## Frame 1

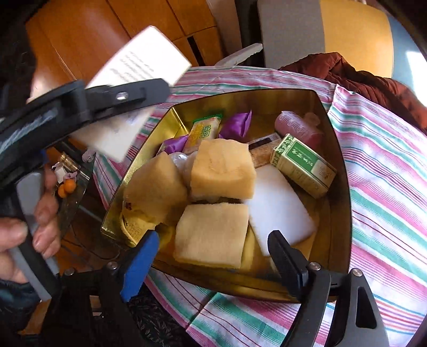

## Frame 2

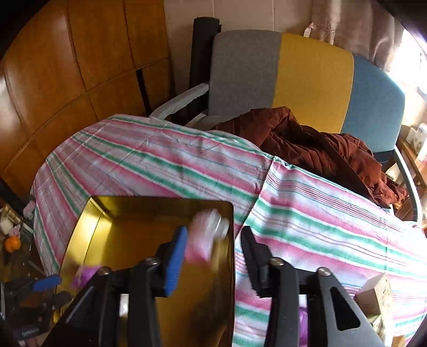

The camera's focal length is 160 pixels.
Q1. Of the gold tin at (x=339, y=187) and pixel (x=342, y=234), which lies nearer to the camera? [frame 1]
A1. Pixel (x=342, y=234)

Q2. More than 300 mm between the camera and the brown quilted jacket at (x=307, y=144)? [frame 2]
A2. Yep

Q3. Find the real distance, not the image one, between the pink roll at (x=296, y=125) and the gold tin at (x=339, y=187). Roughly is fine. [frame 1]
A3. 97 mm

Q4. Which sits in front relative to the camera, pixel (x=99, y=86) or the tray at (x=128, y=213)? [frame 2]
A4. The tray at (x=128, y=213)

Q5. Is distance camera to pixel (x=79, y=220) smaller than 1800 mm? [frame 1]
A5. Yep

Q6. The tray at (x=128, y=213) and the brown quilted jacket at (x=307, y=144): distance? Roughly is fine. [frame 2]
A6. 478 mm

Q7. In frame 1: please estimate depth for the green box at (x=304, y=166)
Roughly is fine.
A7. 144 mm

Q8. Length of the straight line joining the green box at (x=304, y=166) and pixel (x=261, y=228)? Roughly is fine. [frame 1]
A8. 75 mm

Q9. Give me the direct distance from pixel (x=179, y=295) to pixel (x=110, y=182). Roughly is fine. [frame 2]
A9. 302 mm

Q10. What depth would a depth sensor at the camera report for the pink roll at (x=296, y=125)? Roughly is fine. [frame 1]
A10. 181 mm

